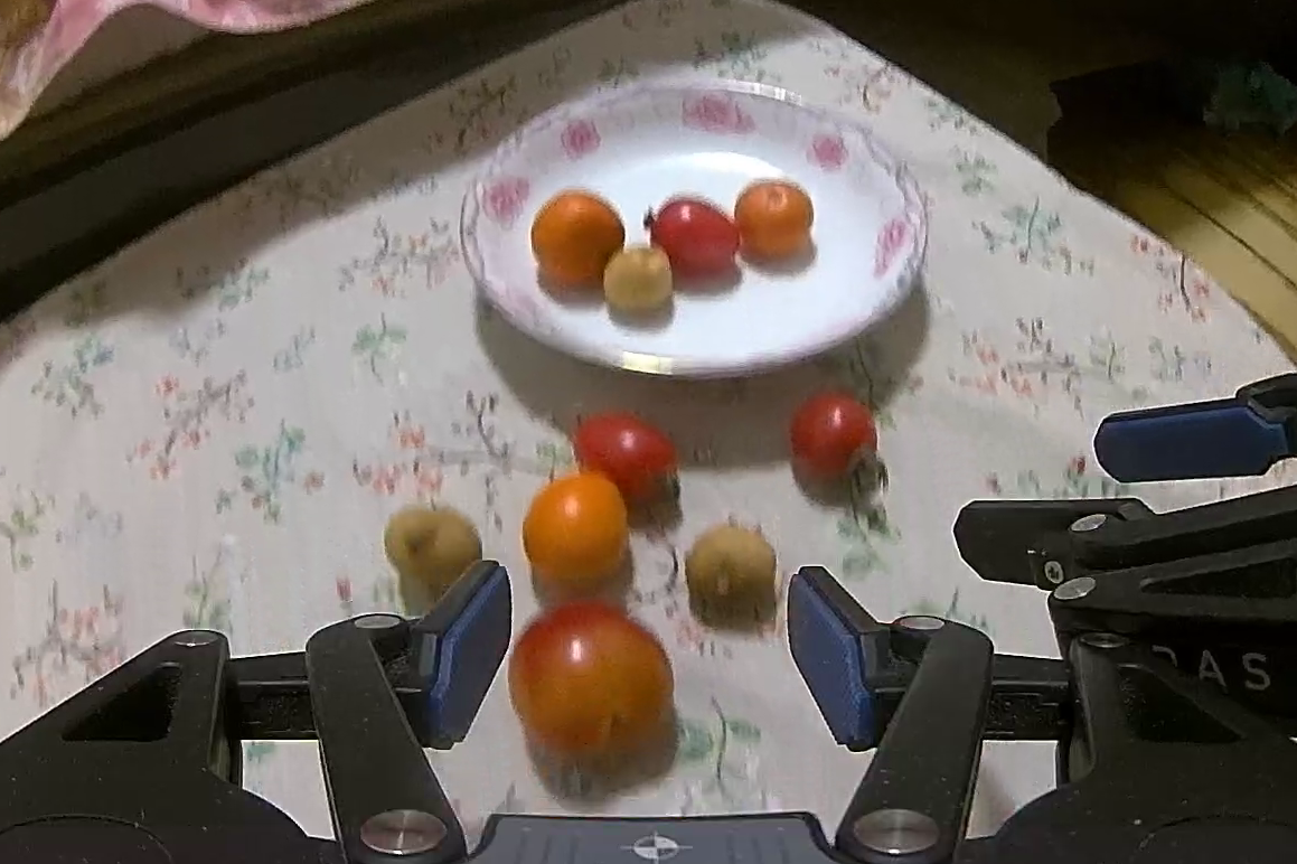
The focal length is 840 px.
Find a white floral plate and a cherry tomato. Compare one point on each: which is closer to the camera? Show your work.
White floral plate: at (641, 148), depth ≈ 37.8 cm
Cherry tomato: at (616, 445), depth ≈ 26.2 cm
Compare the depths: 26.2 < 37.8
Closer: cherry tomato
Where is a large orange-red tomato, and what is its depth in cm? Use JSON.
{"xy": [591, 683], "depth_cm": 19.5}
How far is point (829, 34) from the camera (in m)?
0.481
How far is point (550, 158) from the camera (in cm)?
36.2
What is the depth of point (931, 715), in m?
0.086
